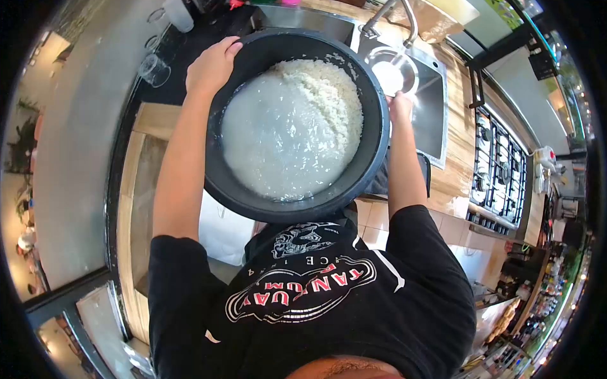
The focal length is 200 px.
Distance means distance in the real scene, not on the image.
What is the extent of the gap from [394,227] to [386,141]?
0.171 metres

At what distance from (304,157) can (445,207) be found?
520mm

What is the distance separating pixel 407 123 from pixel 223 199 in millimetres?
441

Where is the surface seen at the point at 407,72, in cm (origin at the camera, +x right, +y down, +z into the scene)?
(32.2, -35.7, 46.2)

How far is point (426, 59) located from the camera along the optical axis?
1.640 feet

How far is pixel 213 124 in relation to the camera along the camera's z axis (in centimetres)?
39.4

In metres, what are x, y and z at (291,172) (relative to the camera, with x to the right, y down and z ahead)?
(-0.026, -0.037, 0.428)

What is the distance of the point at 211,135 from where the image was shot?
15.38 inches

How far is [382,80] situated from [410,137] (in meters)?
0.397

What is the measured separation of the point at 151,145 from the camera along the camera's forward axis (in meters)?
0.486

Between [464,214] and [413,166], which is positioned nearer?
[413,166]

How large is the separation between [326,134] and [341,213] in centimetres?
31.9

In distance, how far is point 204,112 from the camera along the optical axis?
0.262 m

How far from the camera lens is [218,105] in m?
0.395

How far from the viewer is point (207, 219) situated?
3.239 feet

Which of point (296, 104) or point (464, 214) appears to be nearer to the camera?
point (296, 104)

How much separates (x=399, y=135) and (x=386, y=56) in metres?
0.273

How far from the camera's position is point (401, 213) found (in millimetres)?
368

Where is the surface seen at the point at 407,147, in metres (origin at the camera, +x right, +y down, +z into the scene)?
(0.241, -0.097, 0.405)

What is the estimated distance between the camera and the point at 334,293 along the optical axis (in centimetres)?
22.2
